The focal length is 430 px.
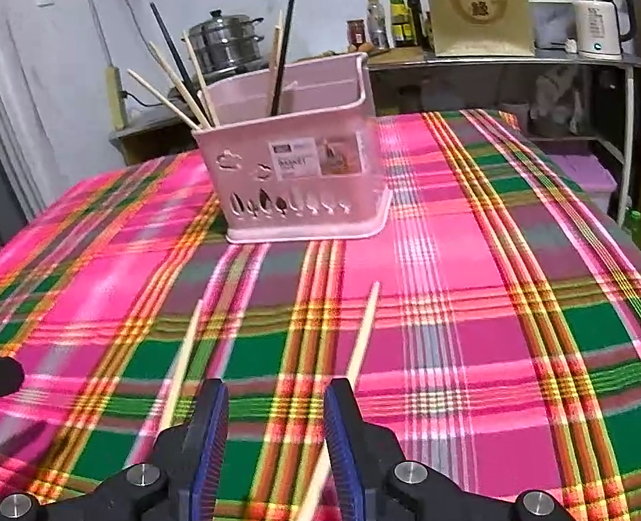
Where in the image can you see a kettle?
[599, 21]

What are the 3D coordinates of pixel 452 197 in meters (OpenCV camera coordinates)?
(0.123, -0.058, 0.379)

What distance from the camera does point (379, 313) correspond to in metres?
0.266

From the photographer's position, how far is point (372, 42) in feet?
4.784

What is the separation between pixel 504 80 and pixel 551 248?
4.512 feet

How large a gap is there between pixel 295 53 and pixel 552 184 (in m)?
1.444

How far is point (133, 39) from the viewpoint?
1413mm

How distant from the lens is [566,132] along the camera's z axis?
1355 millimetres

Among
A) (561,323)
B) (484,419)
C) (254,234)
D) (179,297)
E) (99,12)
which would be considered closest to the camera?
(484,419)

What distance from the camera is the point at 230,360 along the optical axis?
25.4cm

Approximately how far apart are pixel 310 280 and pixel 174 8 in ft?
5.663

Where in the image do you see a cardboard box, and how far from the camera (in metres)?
(478, 3), 0.970 metres

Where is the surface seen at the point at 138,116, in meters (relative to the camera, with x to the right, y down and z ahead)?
(-0.672, -0.556, 1.451)

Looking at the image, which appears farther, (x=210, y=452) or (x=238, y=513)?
(x=238, y=513)

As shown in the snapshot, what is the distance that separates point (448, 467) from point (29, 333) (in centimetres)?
35.6

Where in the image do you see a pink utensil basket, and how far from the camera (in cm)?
(299,181), 34.1 cm

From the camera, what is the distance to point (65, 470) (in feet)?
0.631

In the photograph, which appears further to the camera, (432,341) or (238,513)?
(432,341)

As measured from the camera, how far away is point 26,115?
103.8cm

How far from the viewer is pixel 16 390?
16.5 cm
